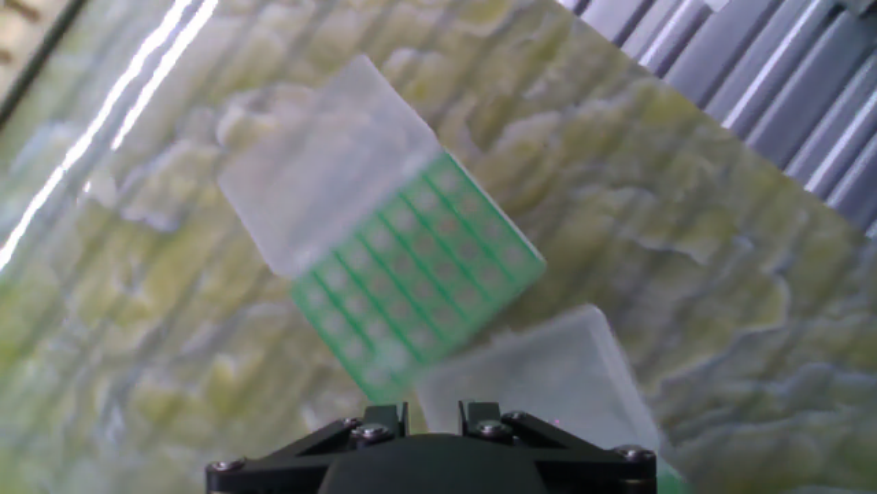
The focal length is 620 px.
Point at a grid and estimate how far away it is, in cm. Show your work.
Location: (436, 261)
Endpoints: (333, 352), (498, 209)
Size in pixels = √((498 − 333)² + (352 − 209)²) = 218 px
Actual size ≈ 12.2 cm
Depth = focal length × actual size / size in pixels = 620 × 12.2 / 218 = 34.7 cm
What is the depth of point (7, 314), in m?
0.487
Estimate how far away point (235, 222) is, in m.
0.483
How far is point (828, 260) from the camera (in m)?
0.479
